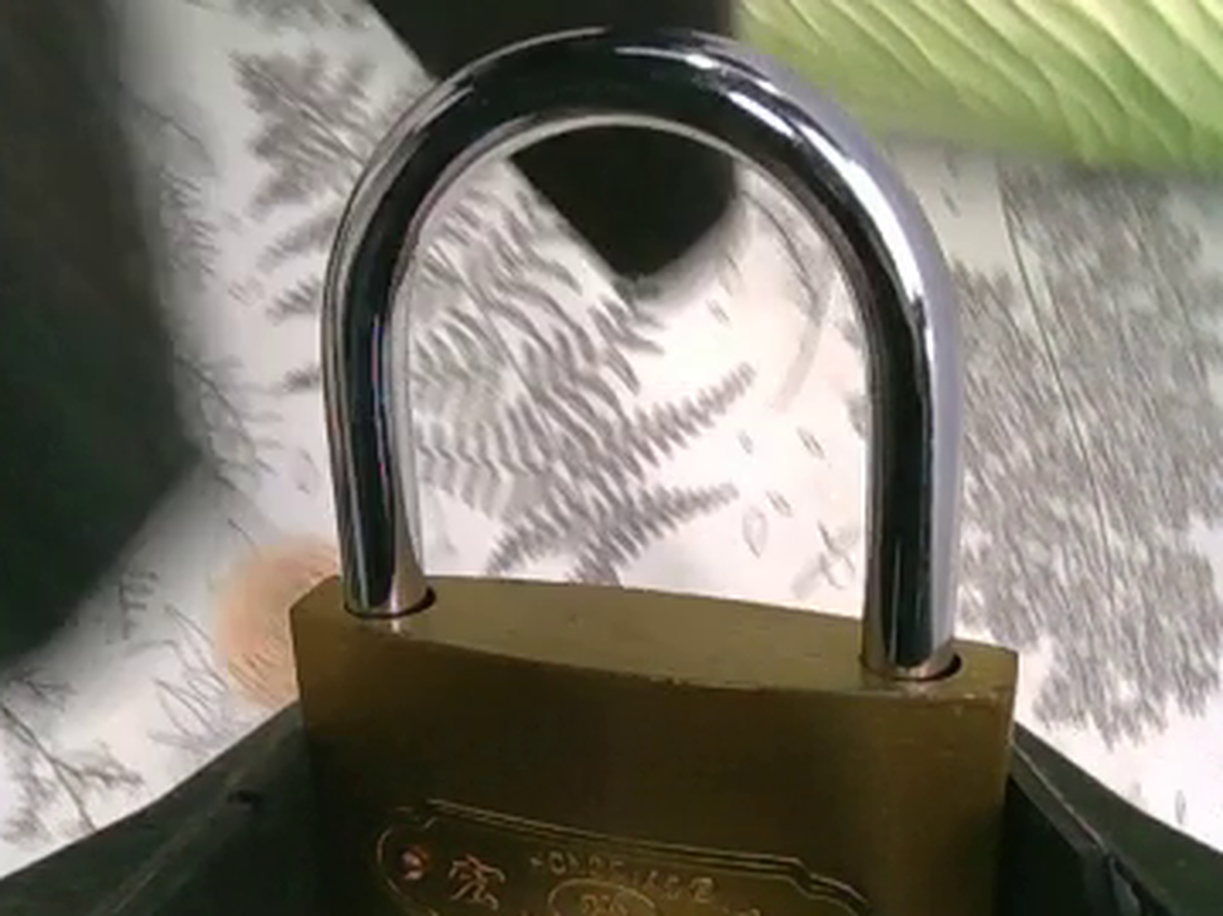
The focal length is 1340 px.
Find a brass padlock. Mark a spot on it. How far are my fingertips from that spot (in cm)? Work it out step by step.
Where the fingertips would meet: at (653, 732), depth ≈ 14.9 cm
Brass padlock: at (659, 849), depth ≈ 11.7 cm
Ahead = object depth - fingertip depth = 11.7 - 14.9 = -3.2 cm
Right of the fingertips ≈ 0.1 cm
Down from the fingertips ≈ 0.6 cm
Distance = √(ahead² + right² + down²) = √((-3.2)² + 0.1² + 0.6²) = 3.3 cm
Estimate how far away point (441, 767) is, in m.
0.121
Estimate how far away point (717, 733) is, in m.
0.111
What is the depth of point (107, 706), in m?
0.312
